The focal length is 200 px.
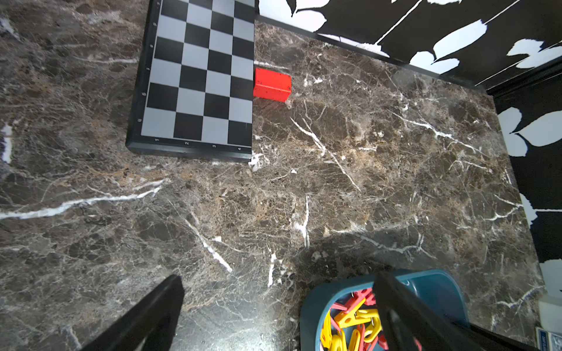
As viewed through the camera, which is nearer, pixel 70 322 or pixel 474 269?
pixel 70 322

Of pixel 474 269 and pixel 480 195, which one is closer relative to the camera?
pixel 474 269

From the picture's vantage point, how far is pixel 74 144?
22.5 centimetres

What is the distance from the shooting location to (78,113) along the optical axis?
0.23 metres

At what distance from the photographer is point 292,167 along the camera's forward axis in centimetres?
31.0

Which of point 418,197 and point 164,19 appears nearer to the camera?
point 164,19

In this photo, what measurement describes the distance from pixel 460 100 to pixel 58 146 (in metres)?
0.80

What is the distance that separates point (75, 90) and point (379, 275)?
35.1 centimetres

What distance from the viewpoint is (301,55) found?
366mm

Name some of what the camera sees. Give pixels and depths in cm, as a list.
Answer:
- box [316,297]: 24.6 cm
- black-and-grey checkered board [198,79]: 25.9 cm
- small red block [272,84]: 29.6 cm

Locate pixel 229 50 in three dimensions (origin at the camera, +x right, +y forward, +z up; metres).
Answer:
(-0.067, 0.283, 0.161)

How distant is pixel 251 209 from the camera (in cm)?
27.5

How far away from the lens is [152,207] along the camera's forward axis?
0.777 feet

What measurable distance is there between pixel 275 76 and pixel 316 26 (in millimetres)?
200

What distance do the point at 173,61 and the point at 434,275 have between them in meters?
0.46

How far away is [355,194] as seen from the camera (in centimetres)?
33.9

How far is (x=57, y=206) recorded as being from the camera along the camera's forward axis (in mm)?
208

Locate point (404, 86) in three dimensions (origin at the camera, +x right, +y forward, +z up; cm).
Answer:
(29.5, 45.0, 18.0)
